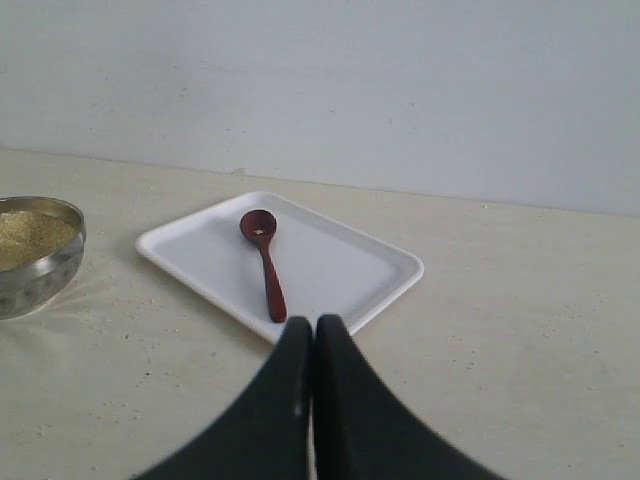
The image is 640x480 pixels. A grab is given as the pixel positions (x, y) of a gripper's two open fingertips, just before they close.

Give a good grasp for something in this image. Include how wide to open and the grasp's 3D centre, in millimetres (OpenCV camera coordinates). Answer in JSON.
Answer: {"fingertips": [[250, 264], [281, 263]], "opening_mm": 32, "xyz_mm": [-53, 46, 508]}

